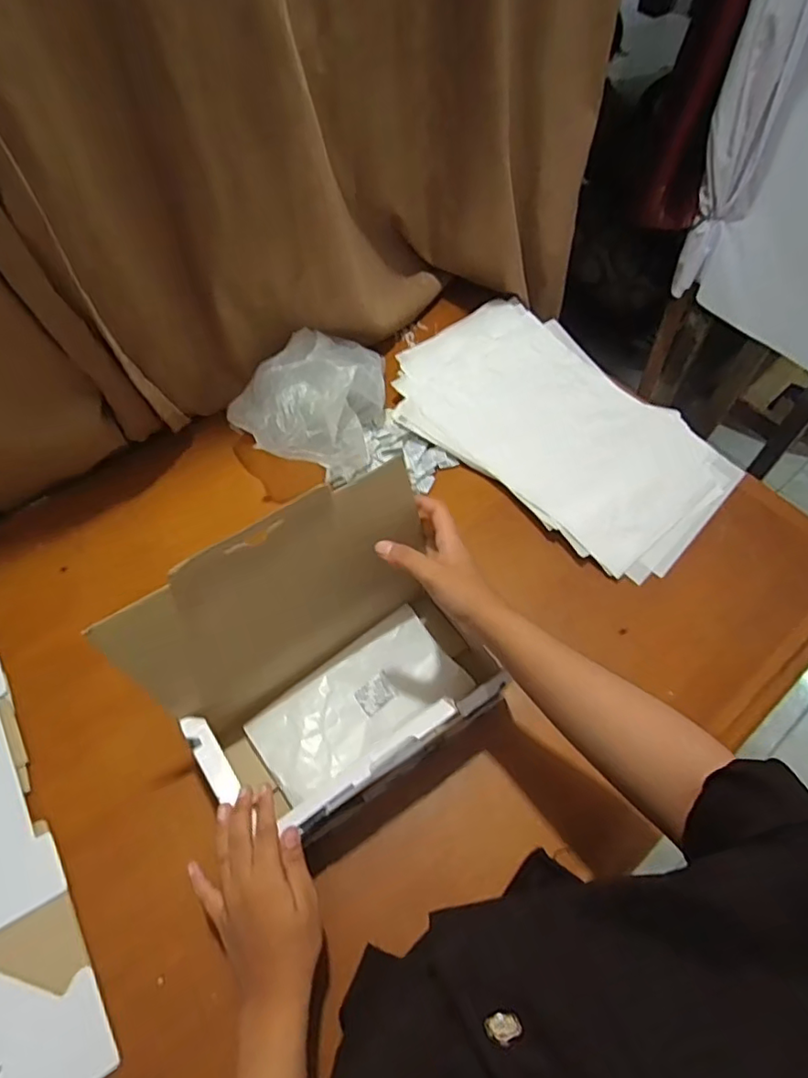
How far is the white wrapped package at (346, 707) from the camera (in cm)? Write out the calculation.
Edge pixels: (263, 764), (440, 645)
Actual span ≈ 22.6 cm
Span in the image = √((440 − 263)² + (764 − 645)²) = 213 px
Focal length ≈ 570 px
Distance = focal length × actual span / span in the image = 570 × 22.6 / 213 = 60.5 cm
